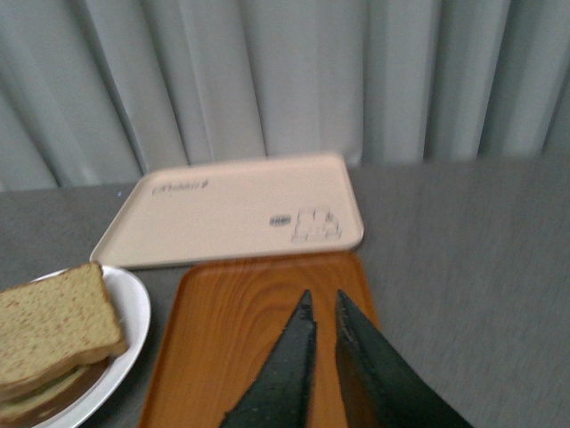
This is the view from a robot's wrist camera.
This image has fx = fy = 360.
If you stretched a string from the surface at [406, 174] straight to the surface at [550, 308], how long would it be? (in inches) Reply in plain English.
Approximately 11.8 inches.

What is the depth value of the surface at [252, 276]? (in inches) Reply in plain English.
It's about 17.0 inches away.

Point to a plate.
[134, 316]

